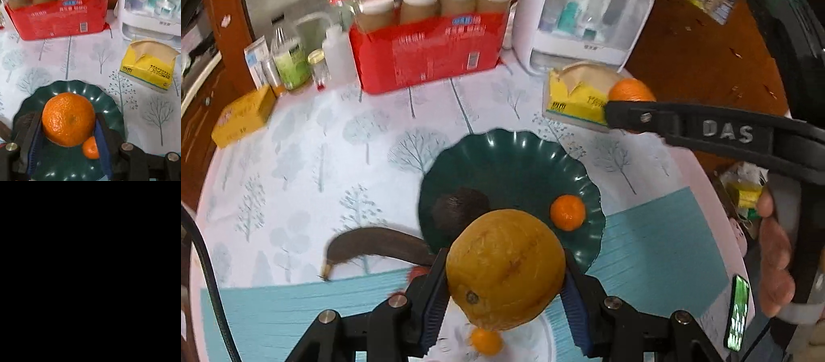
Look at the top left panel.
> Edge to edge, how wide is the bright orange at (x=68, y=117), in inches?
Around 1.6 inches, I'd say.
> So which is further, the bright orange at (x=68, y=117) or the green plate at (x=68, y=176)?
That would be the green plate.
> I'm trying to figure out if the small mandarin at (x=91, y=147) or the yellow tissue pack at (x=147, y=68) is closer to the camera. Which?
The small mandarin is closer.
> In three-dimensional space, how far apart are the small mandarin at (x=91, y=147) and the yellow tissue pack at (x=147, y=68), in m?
Straight line: 0.215 meters.
